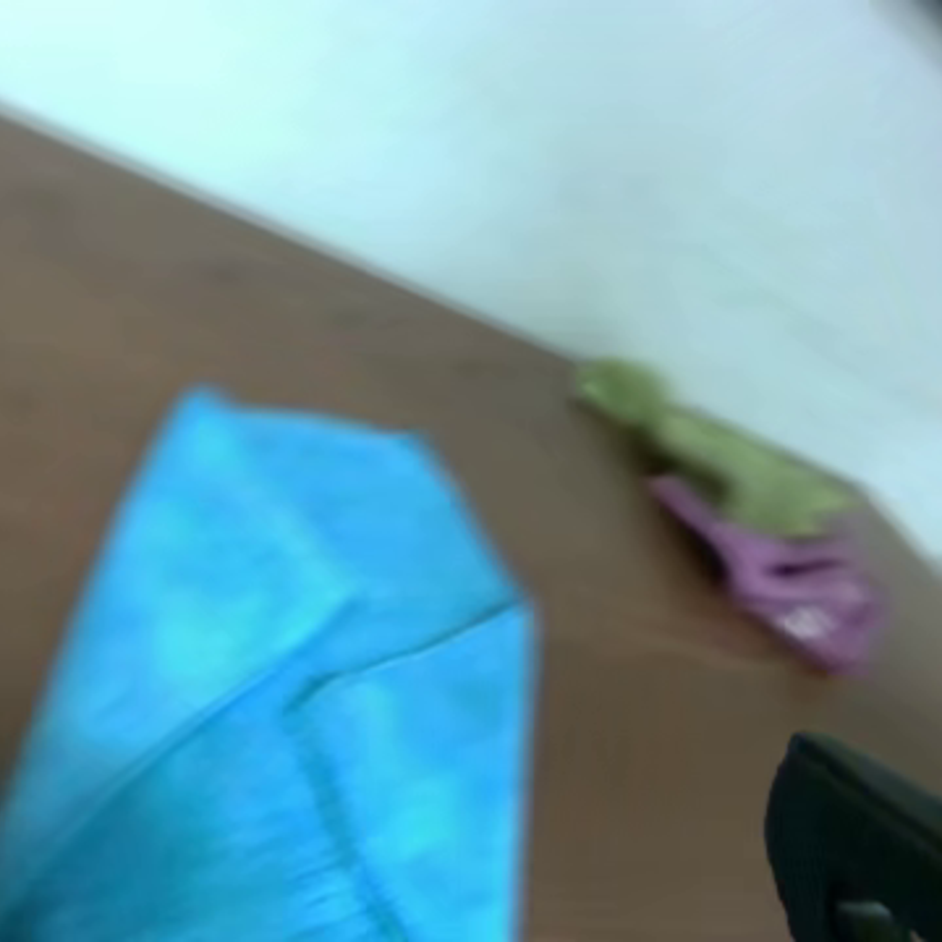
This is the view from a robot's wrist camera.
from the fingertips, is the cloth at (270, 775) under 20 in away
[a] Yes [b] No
a
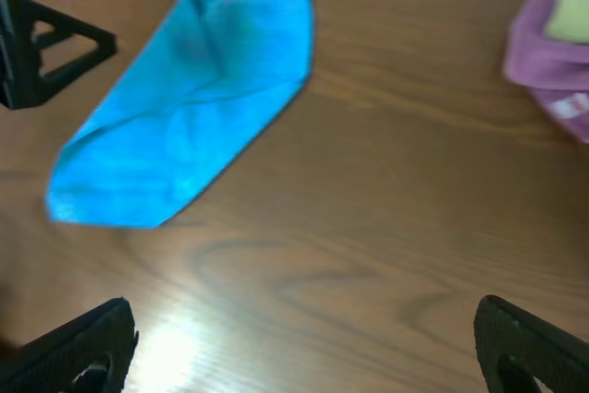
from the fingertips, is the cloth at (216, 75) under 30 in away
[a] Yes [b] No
a
